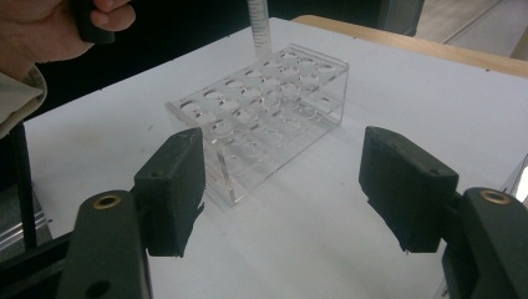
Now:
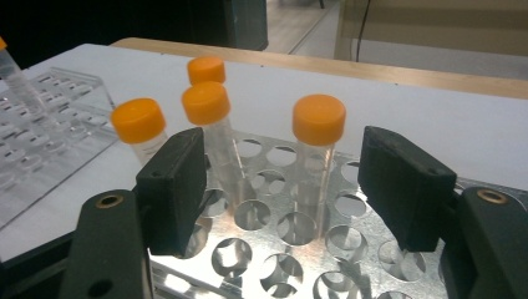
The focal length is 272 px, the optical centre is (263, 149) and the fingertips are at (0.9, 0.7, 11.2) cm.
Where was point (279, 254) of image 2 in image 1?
out of view
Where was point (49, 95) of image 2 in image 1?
[297, 74]
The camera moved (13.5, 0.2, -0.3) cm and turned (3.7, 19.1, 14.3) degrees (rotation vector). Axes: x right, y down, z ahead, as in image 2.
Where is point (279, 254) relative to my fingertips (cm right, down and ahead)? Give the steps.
Same point in image 1: out of view, so can't triangulate
Depth by eye ≈ 12.1 cm
Right of the camera = (x − centre x) × depth / focal length = (279 − 263) × 12.1 / 272 = 0.7 cm
Down from the camera = (y − centre y) × depth / focal length = (254 − 149) × 12.1 / 272 = 4.7 cm
From the fingertips = (right, down, depth) − fingertips = (0.7, 4.7, 12.1) − (0.9, 0.7, 11.2) = (-0.2, 4.0, 0.9) cm
Would the fingertips close on that exact spot? no
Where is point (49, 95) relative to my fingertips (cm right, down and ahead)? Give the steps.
Same point in image 1: (297, 74)
Lens distortion: small
With the camera's turn undone = (297, 74) rotated by (-3.7, -19.1, -14.3) degrees = (189, 96)
Shift in x = 189 − 49 = 140 px
Pixels from centre = 189 − 263 = -74 px
Depth = (focal length × move right − pixels from centre × move ahead) / shift = (272 × 13.5 − (-74) × (-0.3)) / 140 = (3672 − 22.2) / 140 = 3649.8 / 140 = 26.1 cm
Right of the camera ≈ -20.9 cm
Down from the camera ≈ -5.3 cm
From the fingertips = (right, down, depth) − fingertips = (-20.9, -5.3, 26.1) − (0.9, 0.7, 11.2) = (-21.8, -6.0, 14.9) cm
Would the fingertips close on that exact spot? no
